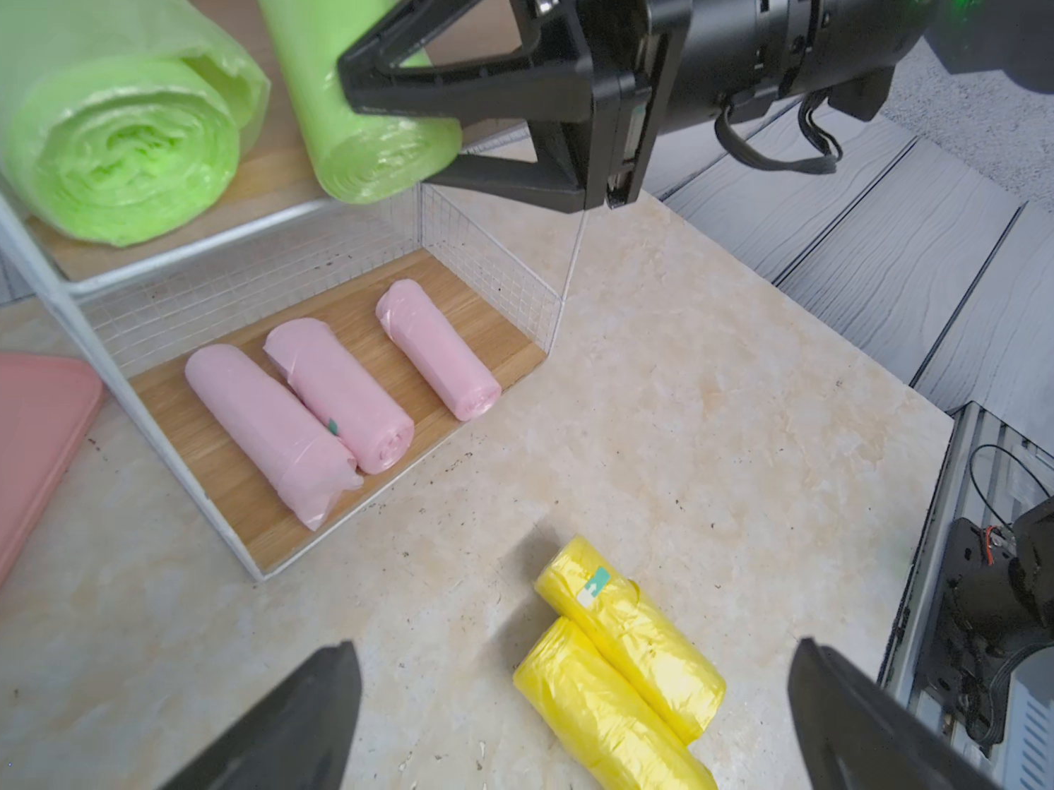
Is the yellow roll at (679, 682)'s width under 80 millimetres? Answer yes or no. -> yes
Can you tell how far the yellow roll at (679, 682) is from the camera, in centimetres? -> 30.4
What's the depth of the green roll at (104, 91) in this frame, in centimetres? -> 11.7
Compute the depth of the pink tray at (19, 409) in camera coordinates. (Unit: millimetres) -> 332
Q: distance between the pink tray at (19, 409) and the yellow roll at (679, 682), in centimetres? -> 48.3
